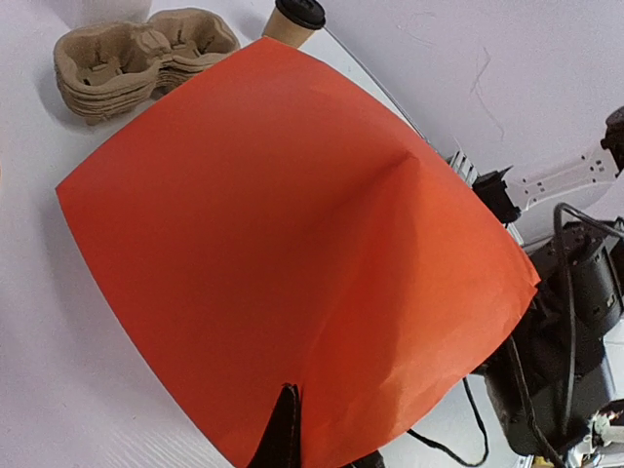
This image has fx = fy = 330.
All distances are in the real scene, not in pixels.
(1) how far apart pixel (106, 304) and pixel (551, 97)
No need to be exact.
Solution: 79 centimeters
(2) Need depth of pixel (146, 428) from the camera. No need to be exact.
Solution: 24 centimeters
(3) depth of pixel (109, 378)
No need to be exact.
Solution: 24 centimeters
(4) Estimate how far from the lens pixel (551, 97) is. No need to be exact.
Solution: 50 centimeters
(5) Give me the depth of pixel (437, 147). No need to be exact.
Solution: 72 centimeters
